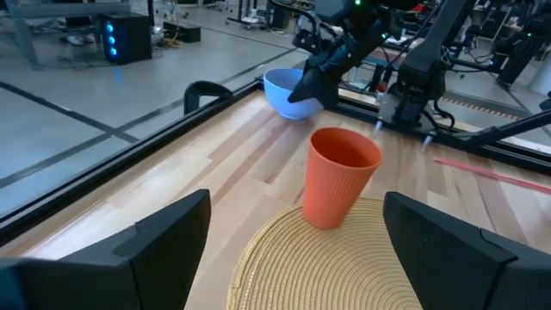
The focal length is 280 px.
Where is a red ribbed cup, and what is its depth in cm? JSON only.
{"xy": [342, 176], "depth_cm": 29.5}
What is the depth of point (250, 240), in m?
0.331
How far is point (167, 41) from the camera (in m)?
4.278
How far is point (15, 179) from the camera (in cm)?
153.9
